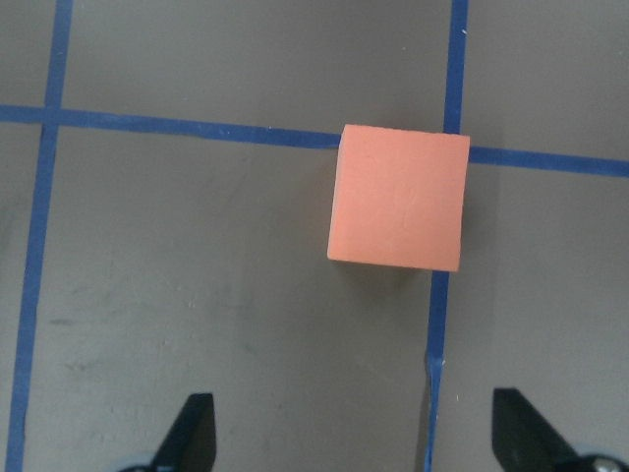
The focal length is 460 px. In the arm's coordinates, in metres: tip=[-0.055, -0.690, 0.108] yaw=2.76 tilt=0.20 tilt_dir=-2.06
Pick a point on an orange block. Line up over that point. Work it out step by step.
Orange block: pixel (400, 179)
Going straight down, the gripper lands at: (335, 354)
Offset right in the picture ≈ 0.029 m
Offset up in the picture ≈ 0.088 m
Picture right, in the arm's axes = (cos(yaw), sin(yaw)) = (cos(2.76), sin(2.76)) = (-0.928, 0.372)
Picture up, in the arm's axes = (-sin(yaw), cos(yaw)) = (-0.372, -0.928)
Move = offset right × picture right + offset up × picture up = 0.029 × (-0.928, 0.372) + 0.088 × (-0.372, -0.928) = (-0.060, -0.071) m
Goal = tip + move = (-0.055, -0.690) + (-0.060, -0.071) = (-0.115, -0.761) m
Distance to move = √((-0.060)² + (-0.071)²) = 0.093 m
Lined up already (within 0.02 m)? 0.093 ≥ 0.02, so no
